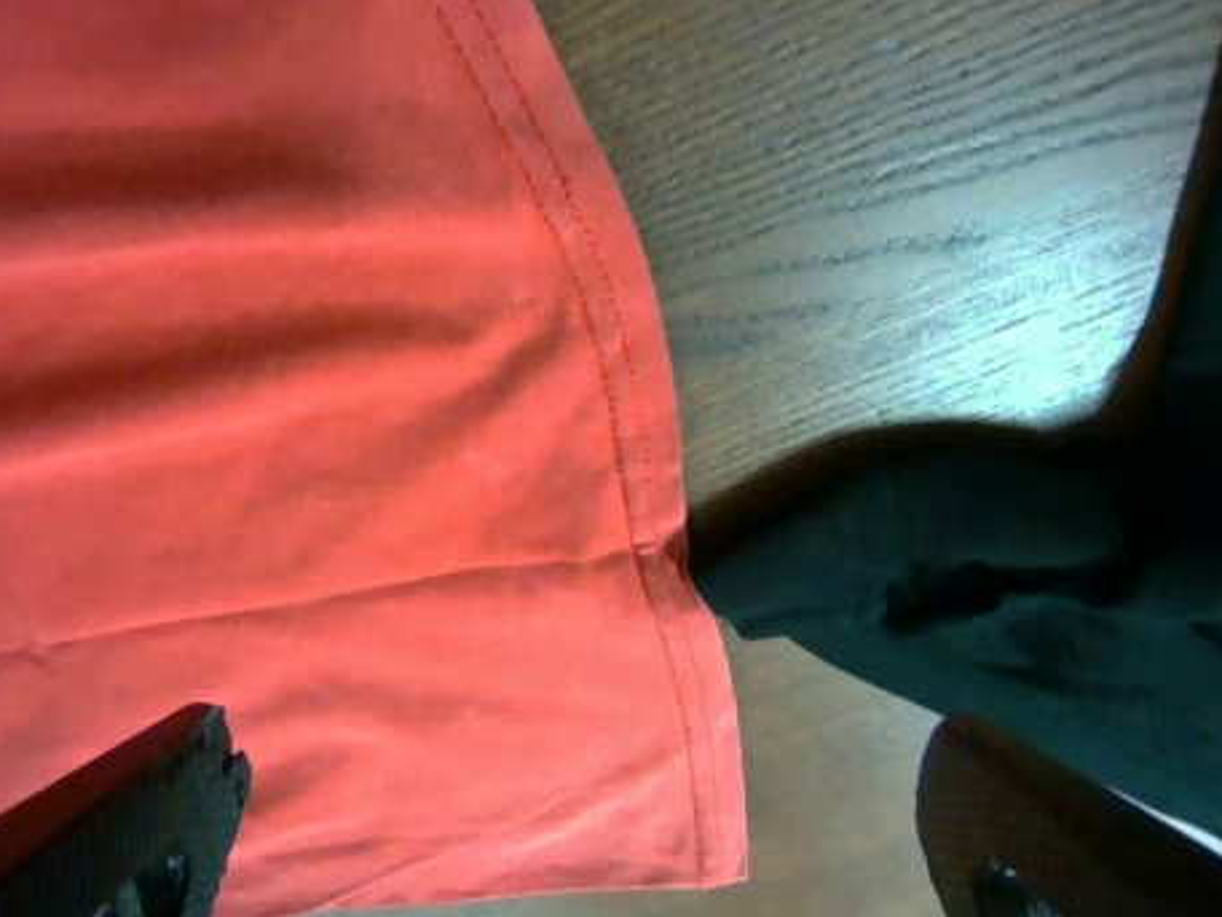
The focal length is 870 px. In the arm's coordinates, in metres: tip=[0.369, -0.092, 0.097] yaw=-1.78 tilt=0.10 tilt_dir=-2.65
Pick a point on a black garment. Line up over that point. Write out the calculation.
Black garment: at (1142, 583)
Spot straight below the gripper: (551, 362)
Error right in the image ≈ 0.128 m
Error up in the image ≈ -0.042 m
Image right, in the arm's axes = (cos(yaw), sin(yaw)) = (cos(-1.78), sin(-1.78)) = (-0.208, -0.978)
Image up, in the arm's axes = (-sin(yaw), cos(yaw)) = (0.978, -0.208)
Move = error right · image right + error up · image up = 0.128 · (-0.208, -0.978) + (-0.042) · (0.978, -0.208) = (-0.068, -0.116) m
Target = tip + move = (0.369, -0.092) + (-0.068, -0.116) = (0.301, -0.208) m
Distance to move = √((-0.068)² + (-0.116)²) = 0.134 m
Already lined up (within 0.02 m)? 0.134 ≥ 0.02, so no
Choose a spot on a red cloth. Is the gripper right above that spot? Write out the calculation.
Red cloth: at (202, 411)
Spot straight below the gripper: (551, 362)
Error right in the image ≈ -0.076 m
Error up in the image ≈ -0.010 m
Image right, in the arm's axes = (cos(yaw), sin(yaw)) = (cos(-1.78), sin(-1.78)) = (-0.208, -0.978)
Image up, in the arm's axes = (-sin(yaw), cos(yaw)) = (0.978, -0.208)
Move = error right · image right + error up · image up = -0.076 · (-0.208, -0.978) + (-0.010) · (0.978, -0.208) = (0.006, 0.076) m
Target = tip + move = (0.369, -0.092) + (0.006, 0.076) = (0.375, -0.016) m
Distance to move = √(0.006² + 0.076²) = 0.076 m
Lined up (within 0.02 m)? 0.076 ≥ 0.02, so no
